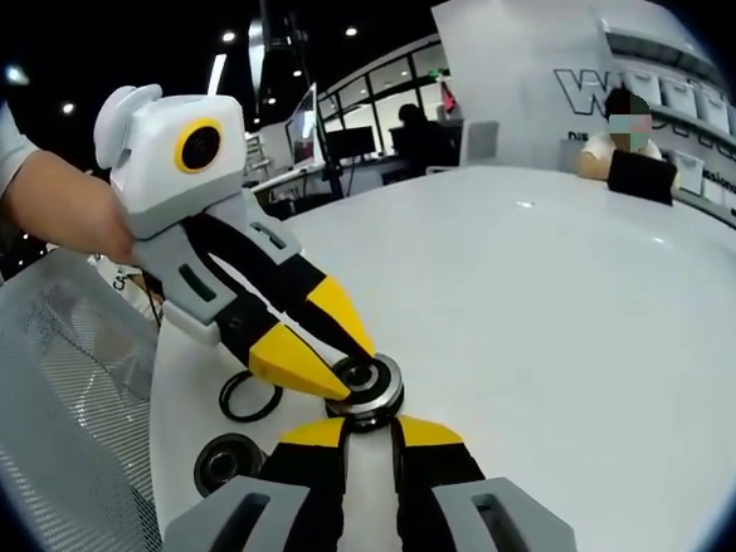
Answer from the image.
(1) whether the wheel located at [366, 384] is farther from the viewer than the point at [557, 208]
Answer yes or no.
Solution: no
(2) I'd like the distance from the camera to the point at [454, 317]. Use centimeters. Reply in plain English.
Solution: The distance between the lens and the point at [454, 317] is 18.7 centimeters.
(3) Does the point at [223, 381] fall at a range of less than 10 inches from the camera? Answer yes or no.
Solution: yes
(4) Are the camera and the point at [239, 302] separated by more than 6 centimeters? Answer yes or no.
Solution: yes
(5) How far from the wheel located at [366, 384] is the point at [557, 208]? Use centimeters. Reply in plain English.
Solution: The wheel located at [366, 384] lies at a distance from the point at [557, 208] of about 46.2 centimeters.
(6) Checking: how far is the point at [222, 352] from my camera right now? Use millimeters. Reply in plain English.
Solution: The z-distance from the camera to the point at [222, 352] is 200 millimeters.
